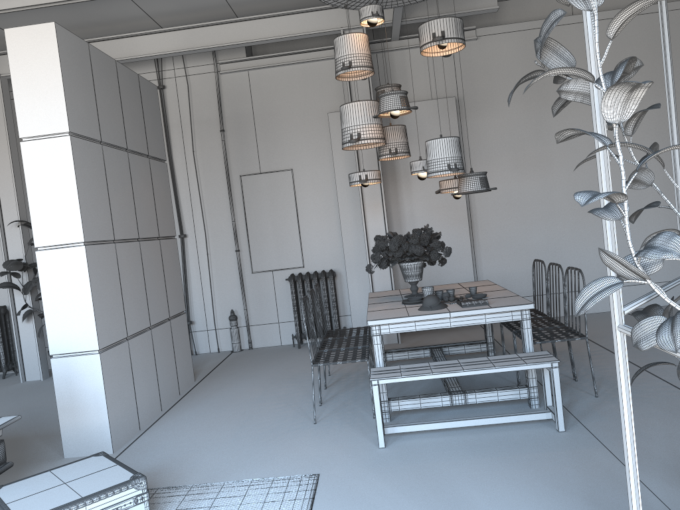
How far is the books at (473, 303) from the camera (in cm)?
458.7
